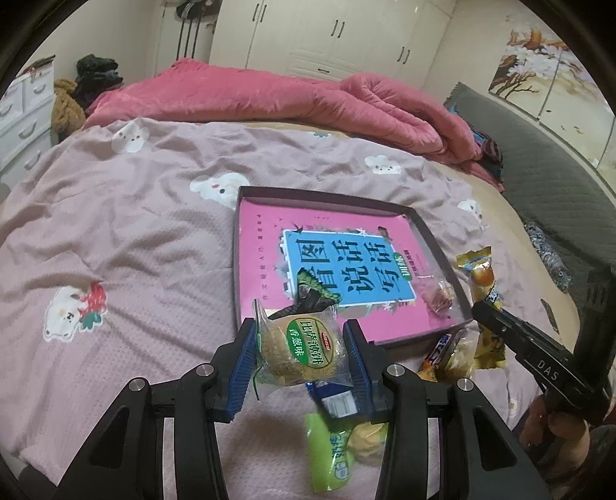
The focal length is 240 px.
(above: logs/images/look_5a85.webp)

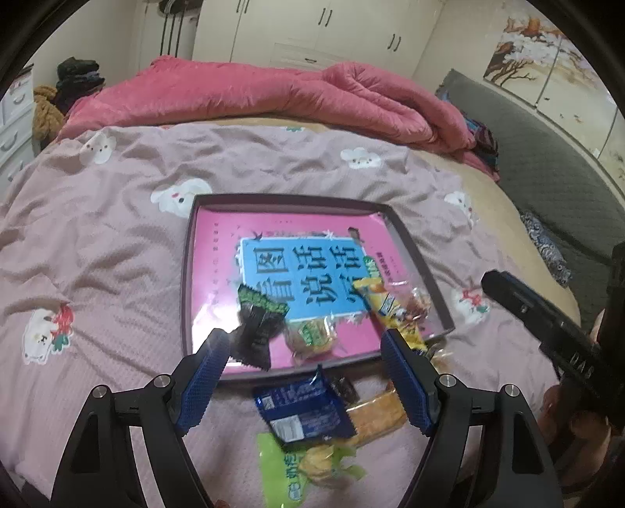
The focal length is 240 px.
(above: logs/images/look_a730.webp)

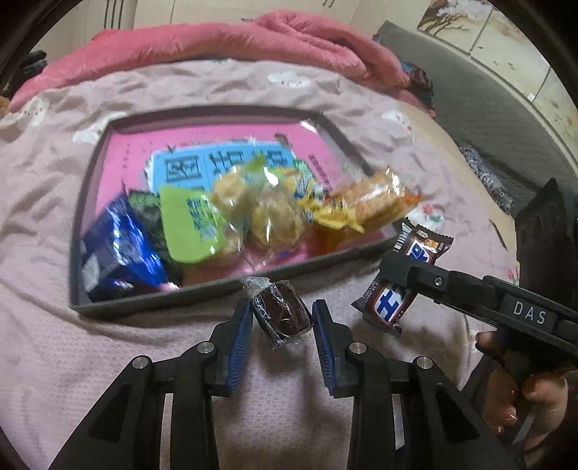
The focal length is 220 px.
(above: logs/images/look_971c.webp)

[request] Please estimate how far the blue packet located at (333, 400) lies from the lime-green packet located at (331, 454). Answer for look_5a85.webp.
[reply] 55 mm
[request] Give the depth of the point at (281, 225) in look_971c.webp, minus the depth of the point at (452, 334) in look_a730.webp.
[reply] -109 mm
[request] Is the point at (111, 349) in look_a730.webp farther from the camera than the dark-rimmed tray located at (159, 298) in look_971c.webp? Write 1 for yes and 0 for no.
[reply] 1
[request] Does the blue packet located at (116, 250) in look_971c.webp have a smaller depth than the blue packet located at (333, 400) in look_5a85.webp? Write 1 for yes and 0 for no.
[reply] 1
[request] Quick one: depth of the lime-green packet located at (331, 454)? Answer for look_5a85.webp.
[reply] 158 mm
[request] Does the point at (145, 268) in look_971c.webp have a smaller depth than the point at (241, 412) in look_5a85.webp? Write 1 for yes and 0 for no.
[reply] 1
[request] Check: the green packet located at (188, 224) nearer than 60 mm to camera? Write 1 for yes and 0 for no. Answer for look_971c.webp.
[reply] 0
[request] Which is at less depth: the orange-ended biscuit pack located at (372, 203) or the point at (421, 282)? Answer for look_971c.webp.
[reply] the point at (421, 282)
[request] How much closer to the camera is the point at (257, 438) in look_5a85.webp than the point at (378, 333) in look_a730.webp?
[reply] 108 mm
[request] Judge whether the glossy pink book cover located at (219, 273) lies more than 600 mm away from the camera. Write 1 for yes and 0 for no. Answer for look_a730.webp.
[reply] 0
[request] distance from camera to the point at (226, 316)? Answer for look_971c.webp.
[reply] 148 mm
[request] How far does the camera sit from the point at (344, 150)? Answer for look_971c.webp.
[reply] 275 mm
